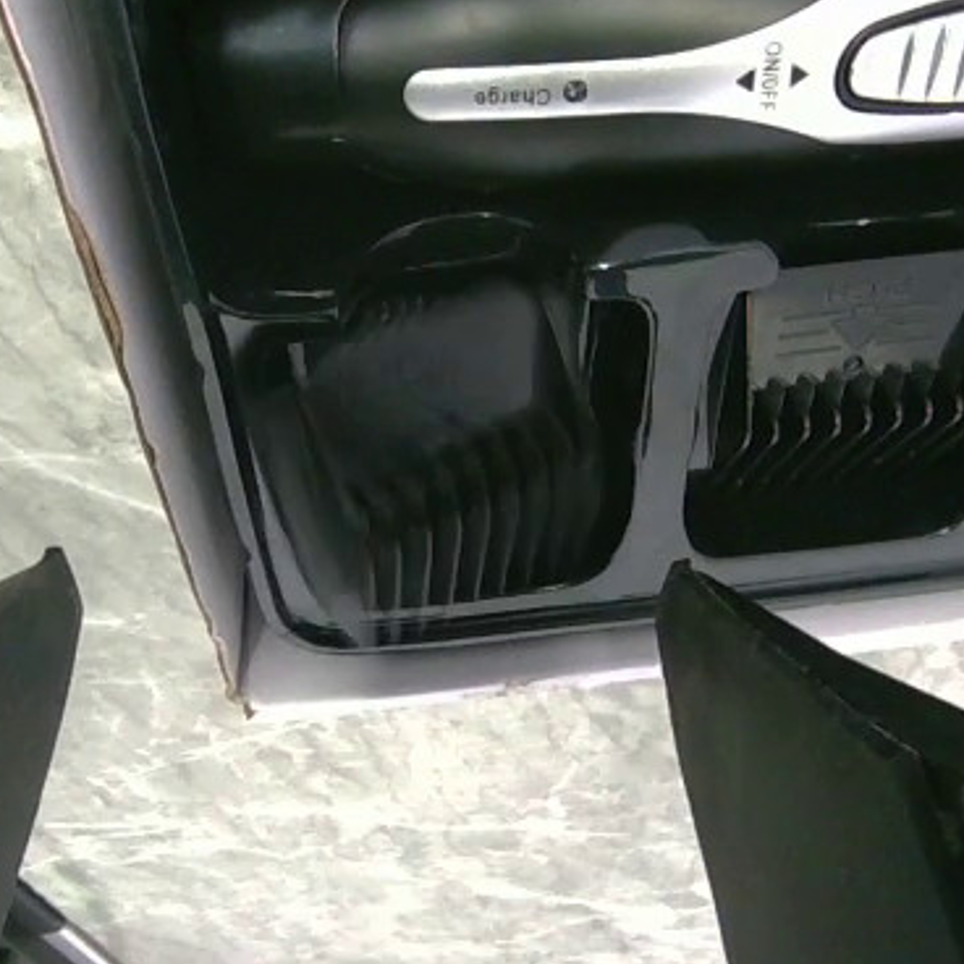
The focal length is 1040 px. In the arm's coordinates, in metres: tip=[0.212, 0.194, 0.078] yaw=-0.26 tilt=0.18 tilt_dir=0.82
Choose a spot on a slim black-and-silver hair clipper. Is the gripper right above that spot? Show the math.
Slim black-and-silver hair clipper: at (692, 40)
Spot straight below the gripper: (357, 500)
Error right in the picture: about 0.041 m
Error up in the picture: about 0.070 m
Picture right, in the arm's axes = (cos(yaw), sin(yaw)) = (cos(-0.26), sin(-0.26)) = (0.966, -0.257)
Picture up, in the arm's axes = (-sin(yaw), cos(yaw)) = (0.257, 0.966)
Move = error right * picture right + error up * picture up = 0.041 * (0.966, -0.257) + 0.070 * (0.257, 0.966) = (0.058, 0.057) m
New position = tip + move = (0.212, 0.194) + (0.058, 0.057) = (0.270, 0.251) m
Length of the move = sqrt(0.058^2 + 0.057^2) = 0.081 m
Lined up (within 0.02 m)? 0.081 >= 0.02, so no
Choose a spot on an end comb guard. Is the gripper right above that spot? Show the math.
End comb guard: at (449, 428)
Spot straight below the gripper: (357, 500)
Error right in the picture: about 0.014 m
Error up in the picture: about 0.012 m
Picture right, in the arm's axes = (cos(yaw), sin(yaw)) = (cos(-0.26), sin(-0.26)) = (0.966, -0.257)
Picture up, in the arm's axes = (-sin(yaw), cos(yaw)) = (0.257, 0.966)
Move = error right * picture right + error up * picture up = 0.014 * (0.966, -0.257) + 0.012 * (0.257, 0.966) = (0.017, 0.008) m
New position = tip + move = (0.212, 0.194) + (0.017, 0.008) = (0.229, 0.202) m
Length of the move = sqrt(0.017^2 + 0.008^2) = 0.019 m
Lined up (within 0.02 m)? 0.019 < 0.02, so yes
